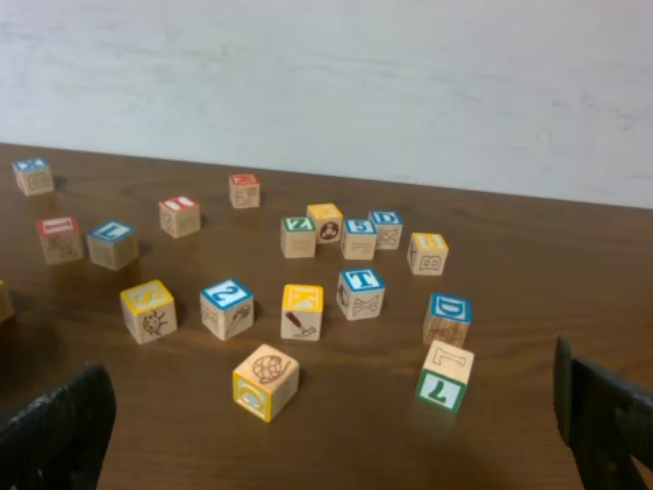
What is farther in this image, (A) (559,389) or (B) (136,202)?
(B) (136,202)

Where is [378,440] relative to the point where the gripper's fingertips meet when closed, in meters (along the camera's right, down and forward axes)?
(0.032, 0.087, 0.179)

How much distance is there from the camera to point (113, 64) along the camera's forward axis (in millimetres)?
549

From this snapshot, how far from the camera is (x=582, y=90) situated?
549 mm

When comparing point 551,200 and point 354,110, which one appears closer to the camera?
point 354,110

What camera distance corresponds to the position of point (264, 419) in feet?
0.908

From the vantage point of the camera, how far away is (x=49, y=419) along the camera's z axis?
7.3cm

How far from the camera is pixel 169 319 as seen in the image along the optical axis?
0.325 meters

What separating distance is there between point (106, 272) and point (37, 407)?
346 mm

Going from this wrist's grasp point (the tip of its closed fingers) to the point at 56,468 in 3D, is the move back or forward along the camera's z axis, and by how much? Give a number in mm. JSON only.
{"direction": "back", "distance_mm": 19}

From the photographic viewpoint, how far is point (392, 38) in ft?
1.721

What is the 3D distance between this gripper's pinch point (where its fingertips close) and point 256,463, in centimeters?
18.8

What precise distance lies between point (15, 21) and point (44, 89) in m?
0.079

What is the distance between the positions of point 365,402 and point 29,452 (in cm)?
25.3

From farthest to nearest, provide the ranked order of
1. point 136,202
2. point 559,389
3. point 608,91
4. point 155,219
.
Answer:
point 608,91
point 136,202
point 155,219
point 559,389

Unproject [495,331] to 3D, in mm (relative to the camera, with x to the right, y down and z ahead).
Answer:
(144, 73, 373)

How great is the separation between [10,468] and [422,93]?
0.566m

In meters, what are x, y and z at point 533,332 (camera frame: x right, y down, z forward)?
(0.178, 0.075, 0.376)

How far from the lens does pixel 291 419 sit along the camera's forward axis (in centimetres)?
28.0

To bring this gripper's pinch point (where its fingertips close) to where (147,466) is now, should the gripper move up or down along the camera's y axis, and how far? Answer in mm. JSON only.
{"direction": "down", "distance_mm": 89}

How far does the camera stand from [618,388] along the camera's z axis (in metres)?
0.078

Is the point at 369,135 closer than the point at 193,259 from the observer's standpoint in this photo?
No

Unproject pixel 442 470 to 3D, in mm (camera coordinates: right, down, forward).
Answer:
(69, 134, 261)

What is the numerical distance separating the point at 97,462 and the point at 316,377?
23.4 centimetres

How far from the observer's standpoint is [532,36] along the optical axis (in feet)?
1.700

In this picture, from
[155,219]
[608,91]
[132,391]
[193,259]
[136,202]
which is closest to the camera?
[132,391]

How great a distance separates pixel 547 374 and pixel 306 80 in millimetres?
422
